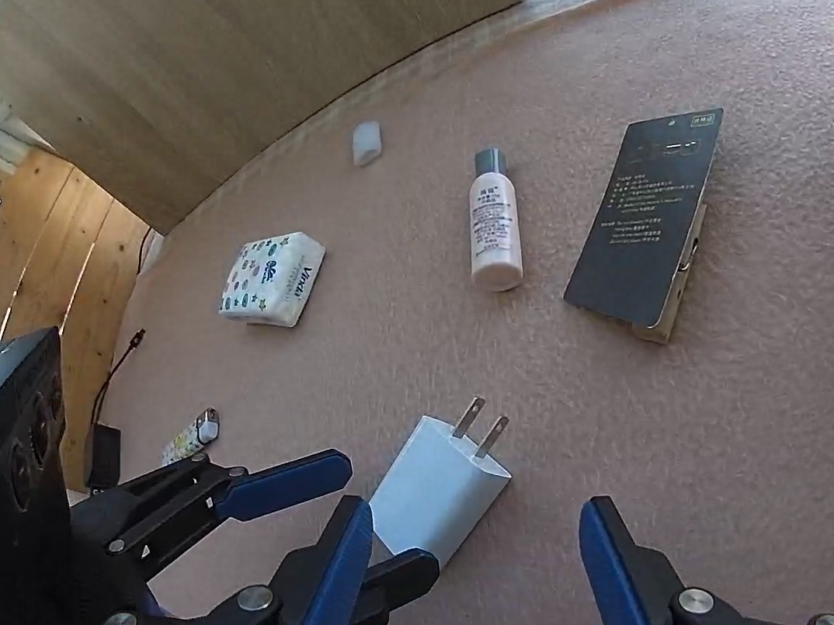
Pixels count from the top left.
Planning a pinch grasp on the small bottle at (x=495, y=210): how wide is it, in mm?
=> About 20 mm.
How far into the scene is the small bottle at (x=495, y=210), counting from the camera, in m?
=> About 0.189 m.
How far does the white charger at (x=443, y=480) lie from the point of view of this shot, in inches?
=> About 6.3 in.
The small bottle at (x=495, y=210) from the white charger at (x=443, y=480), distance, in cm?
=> About 11.0 cm.
